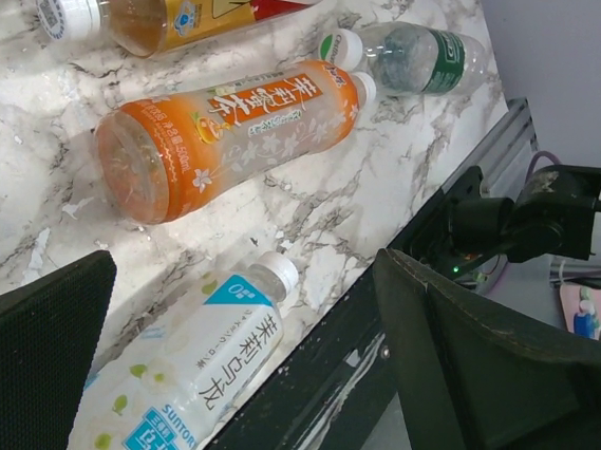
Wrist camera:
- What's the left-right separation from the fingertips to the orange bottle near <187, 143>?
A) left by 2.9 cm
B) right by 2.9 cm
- A)
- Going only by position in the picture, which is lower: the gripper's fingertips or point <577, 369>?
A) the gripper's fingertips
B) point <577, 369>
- B)
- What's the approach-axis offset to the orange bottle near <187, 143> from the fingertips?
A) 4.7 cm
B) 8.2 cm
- B)
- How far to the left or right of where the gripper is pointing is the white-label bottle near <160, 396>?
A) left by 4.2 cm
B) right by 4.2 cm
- A)
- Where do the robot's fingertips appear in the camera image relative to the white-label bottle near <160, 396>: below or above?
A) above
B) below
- A)
